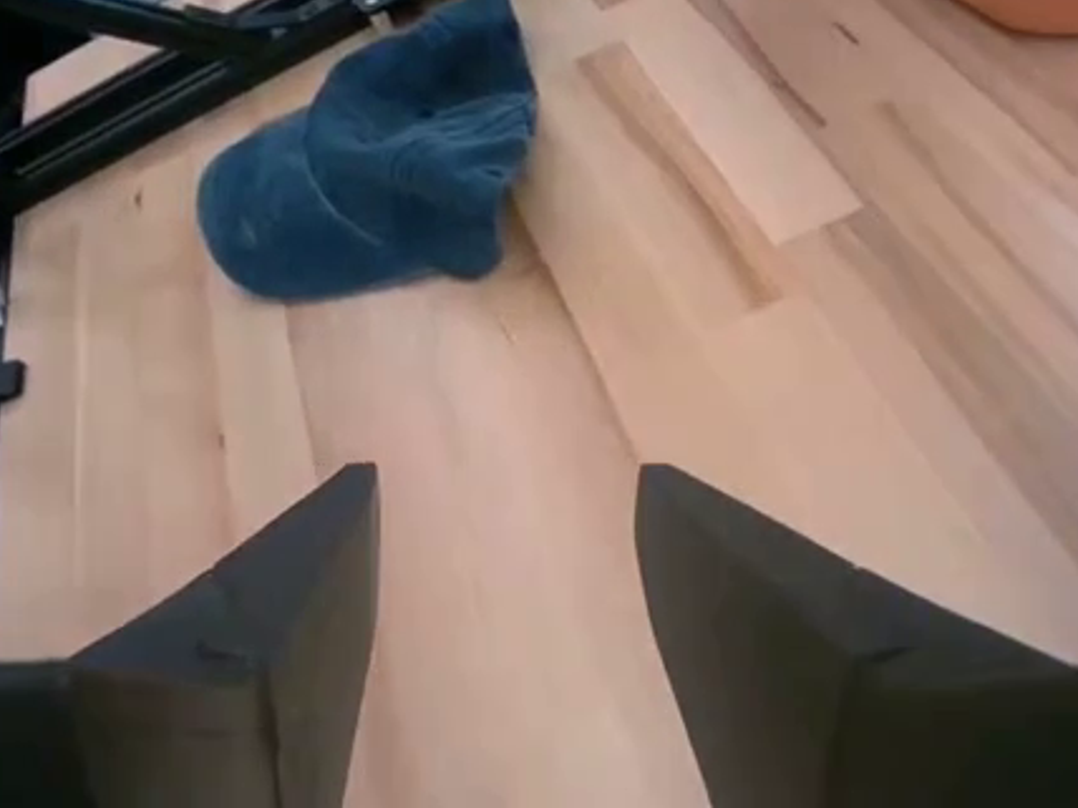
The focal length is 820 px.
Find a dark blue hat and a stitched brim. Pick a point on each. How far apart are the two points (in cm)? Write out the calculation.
Dark blue hat: pixel (353, 200), depth ≈ 40.9 cm
Stitched brim: pixel (285, 245), depth ≈ 43.1 cm
Gap in the image plane ≈ 4.3 cm
Depth gap = 43.1 - 40.9 = 2.2 cm
Total distance = sqrt(gap in the image plane^2 + depth gap^2) = sqrt(4.3^2 + 2.2^2) = 4.8 cm
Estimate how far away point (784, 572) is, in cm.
7.4
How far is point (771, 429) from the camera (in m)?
0.318
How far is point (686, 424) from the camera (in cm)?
33.2
